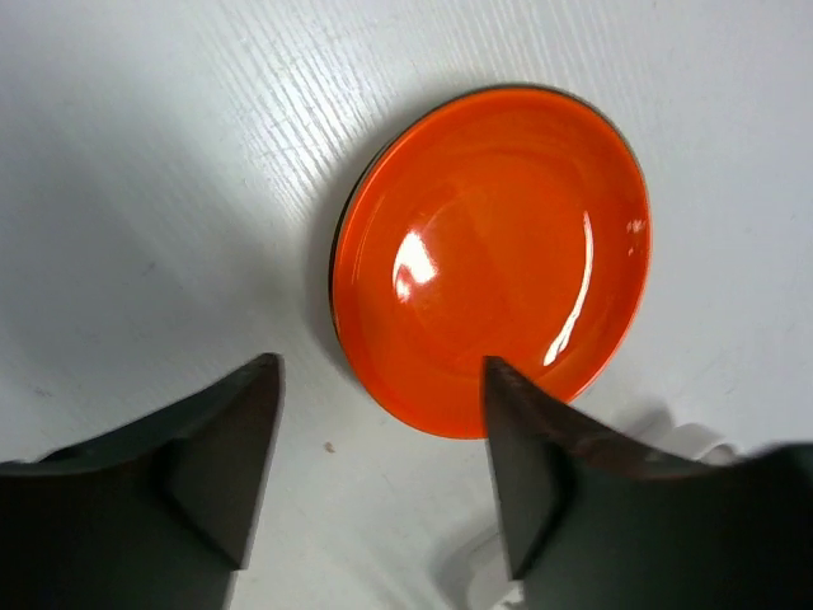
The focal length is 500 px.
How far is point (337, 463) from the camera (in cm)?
24.4
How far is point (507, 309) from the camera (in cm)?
23.7
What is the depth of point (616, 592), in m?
0.062
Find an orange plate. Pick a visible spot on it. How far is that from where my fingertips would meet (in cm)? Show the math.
Where the fingertips would meet: pixel (378, 366), depth ≈ 14.9 cm
Orange plate: pixel (496, 229), depth ≈ 22.4 cm
Forward = object depth - fingertip depth = 22.4 - 14.9 = 7.5 cm
Right of the fingertips ≈ 5.0 cm
Down from the fingertips ≈ -5.3 cm
Distance = sqrt(forward^2 + right^2 + down^2) = sqrt(7.5^2 + 5.0^2 + (-5.3)^2) = 10.5 cm
